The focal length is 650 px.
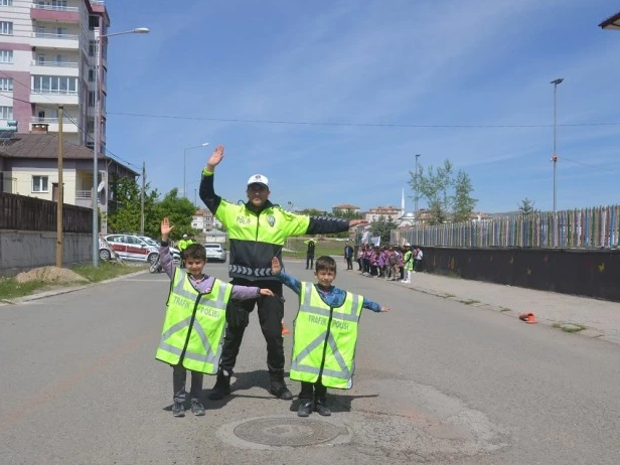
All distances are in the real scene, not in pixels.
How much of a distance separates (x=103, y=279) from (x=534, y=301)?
1547 centimetres

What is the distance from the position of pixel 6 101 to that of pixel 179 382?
57.9 metres

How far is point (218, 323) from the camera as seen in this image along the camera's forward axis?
17.7 feet

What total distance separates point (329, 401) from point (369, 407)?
42 cm

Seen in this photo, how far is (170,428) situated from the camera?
4877 mm

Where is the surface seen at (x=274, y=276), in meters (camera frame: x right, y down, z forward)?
(-0.31, 0.38, 5.62)

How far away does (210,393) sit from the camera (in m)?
5.95

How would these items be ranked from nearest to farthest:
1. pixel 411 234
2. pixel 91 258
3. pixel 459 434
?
pixel 459 434 → pixel 91 258 → pixel 411 234

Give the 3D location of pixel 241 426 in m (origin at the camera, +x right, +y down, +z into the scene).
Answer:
(-0.53, 1.48, 4.95)

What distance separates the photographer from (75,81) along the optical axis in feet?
188

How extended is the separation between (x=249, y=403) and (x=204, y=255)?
1365 mm

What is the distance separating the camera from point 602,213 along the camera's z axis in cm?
1675

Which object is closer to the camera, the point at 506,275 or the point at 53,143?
the point at 506,275

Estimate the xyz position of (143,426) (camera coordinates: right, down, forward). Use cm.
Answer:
(-126, 147, 491)

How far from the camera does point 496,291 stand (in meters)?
20.7

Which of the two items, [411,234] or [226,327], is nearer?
[226,327]

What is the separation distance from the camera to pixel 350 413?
17.8 feet

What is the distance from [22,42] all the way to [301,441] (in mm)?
59190

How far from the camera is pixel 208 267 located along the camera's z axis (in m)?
35.3

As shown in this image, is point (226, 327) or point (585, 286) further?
point (585, 286)

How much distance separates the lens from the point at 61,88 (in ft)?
187

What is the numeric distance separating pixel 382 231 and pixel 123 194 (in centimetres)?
2840

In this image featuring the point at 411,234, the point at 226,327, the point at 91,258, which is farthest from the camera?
the point at 411,234
